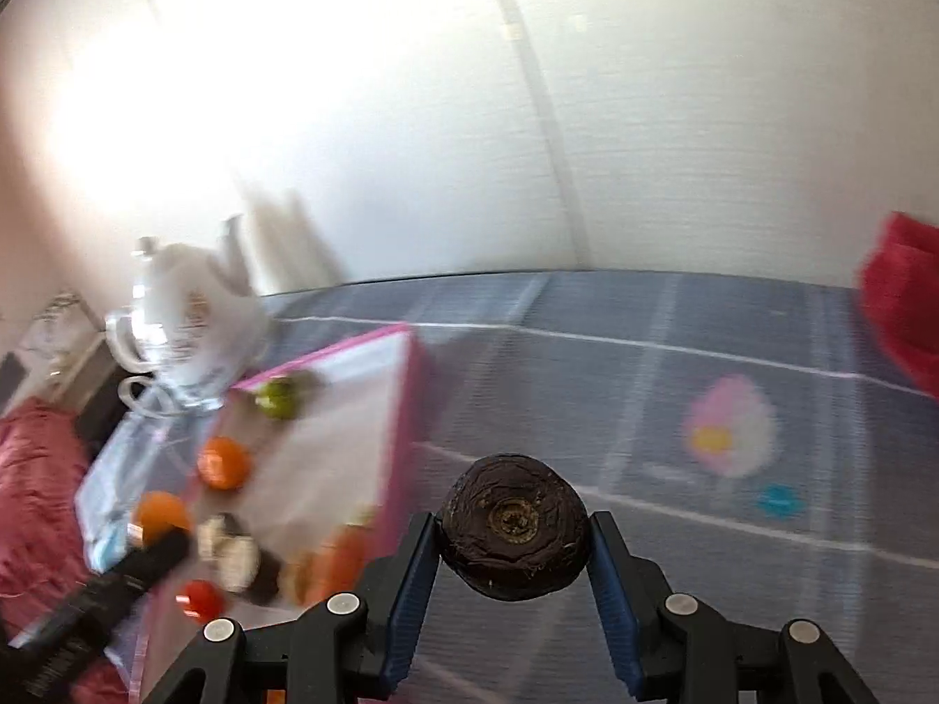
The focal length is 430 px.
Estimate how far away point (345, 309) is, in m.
0.41
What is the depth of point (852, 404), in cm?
17.4
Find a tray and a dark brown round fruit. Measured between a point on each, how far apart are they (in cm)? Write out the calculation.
Tray: pixel (336, 461), depth ≈ 26.2 cm
Dark brown round fruit: pixel (514, 526), depth ≈ 10.9 cm
Offset across the image ≈ 11.5 cm
Depth offset = 26.2 − 10.9 = 15.3 cm
Distance = √(offset across the image² + depth offset²) = √(11.5² + 15.3²) = 19.1 cm
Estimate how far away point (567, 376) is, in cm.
25.1
